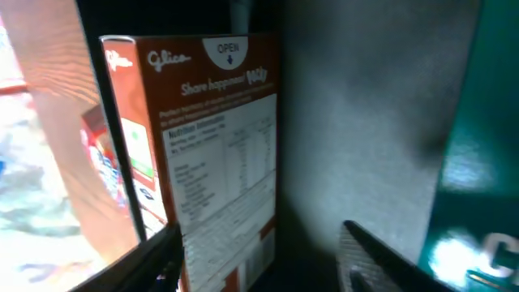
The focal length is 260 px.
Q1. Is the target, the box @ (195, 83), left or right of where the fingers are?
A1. left

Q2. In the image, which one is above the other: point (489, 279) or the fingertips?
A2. the fingertips

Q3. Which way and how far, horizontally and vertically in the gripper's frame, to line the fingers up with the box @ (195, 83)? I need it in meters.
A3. left 0.021, up 0.052

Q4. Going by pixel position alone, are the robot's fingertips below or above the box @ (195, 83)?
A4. below

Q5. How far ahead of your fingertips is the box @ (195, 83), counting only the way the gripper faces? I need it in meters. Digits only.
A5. 0.020

